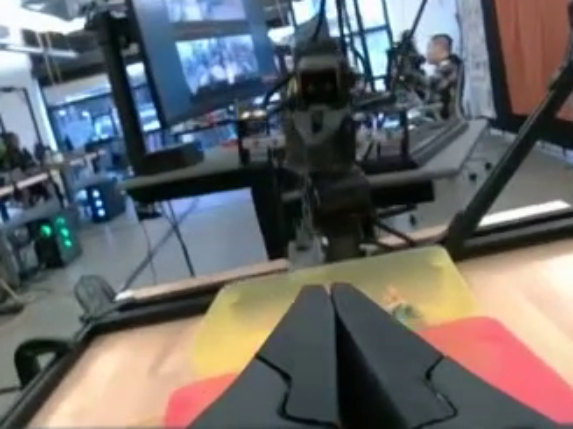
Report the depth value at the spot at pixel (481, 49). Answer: About 479.9 centimeters from the camera.
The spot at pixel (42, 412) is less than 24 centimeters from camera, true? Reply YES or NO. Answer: NO
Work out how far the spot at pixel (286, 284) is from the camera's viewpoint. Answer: Roughly 65.7 centimeters.
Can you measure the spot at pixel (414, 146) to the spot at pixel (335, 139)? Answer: It's about 65.4 centimeters.
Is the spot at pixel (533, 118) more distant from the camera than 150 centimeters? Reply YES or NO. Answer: NO
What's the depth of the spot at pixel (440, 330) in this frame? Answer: Its depth is about 44.3 centimeters.
